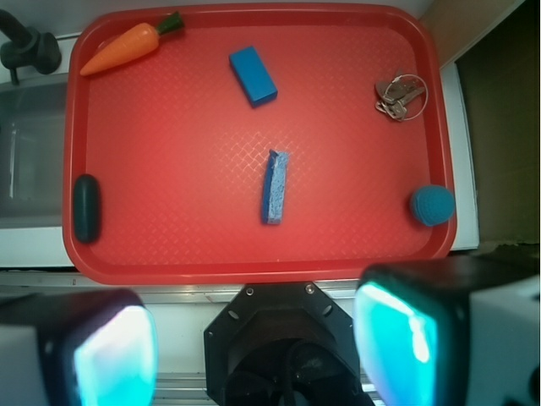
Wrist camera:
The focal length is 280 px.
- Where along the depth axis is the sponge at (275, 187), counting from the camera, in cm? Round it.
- 26 centimetres
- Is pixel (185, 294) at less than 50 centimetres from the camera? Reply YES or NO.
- YES
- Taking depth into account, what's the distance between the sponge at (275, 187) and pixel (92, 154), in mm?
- 189 millimetres
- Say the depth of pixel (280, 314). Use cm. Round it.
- 24 centimetres
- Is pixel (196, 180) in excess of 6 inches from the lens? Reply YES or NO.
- YES
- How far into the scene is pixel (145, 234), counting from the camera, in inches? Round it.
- 11 inches
